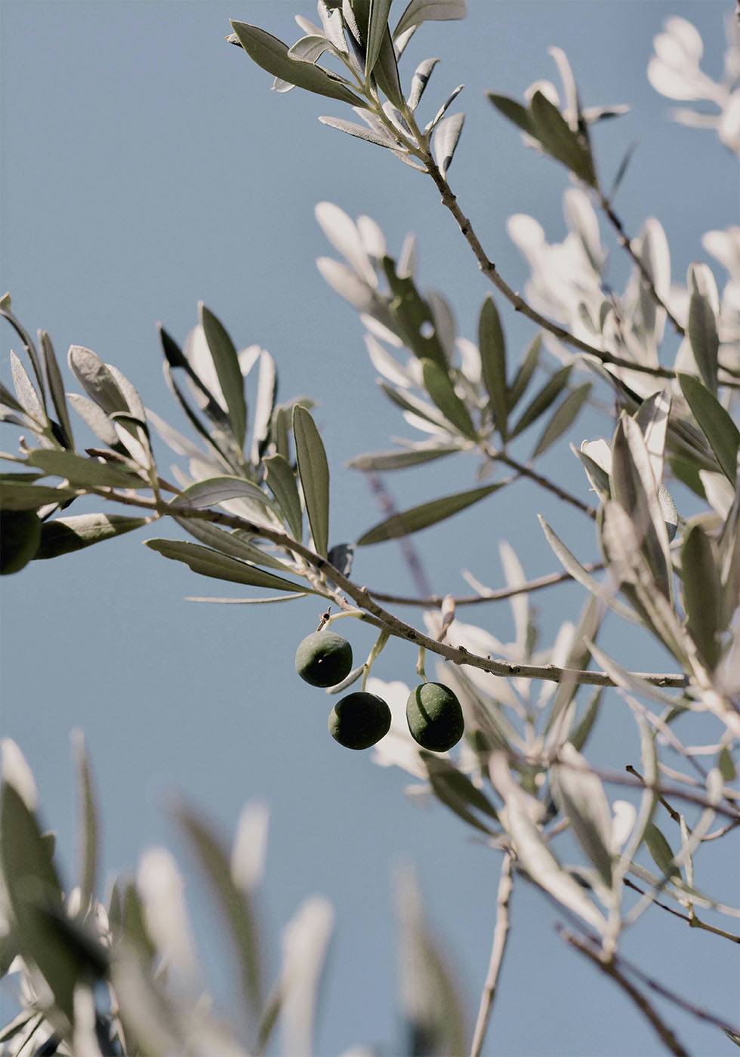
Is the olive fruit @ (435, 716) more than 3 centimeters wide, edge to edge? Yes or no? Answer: no
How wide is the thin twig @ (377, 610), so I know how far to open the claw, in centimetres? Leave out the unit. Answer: 0.5
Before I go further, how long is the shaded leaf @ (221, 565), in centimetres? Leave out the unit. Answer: 5.0
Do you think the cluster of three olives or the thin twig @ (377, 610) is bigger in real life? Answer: thin twig
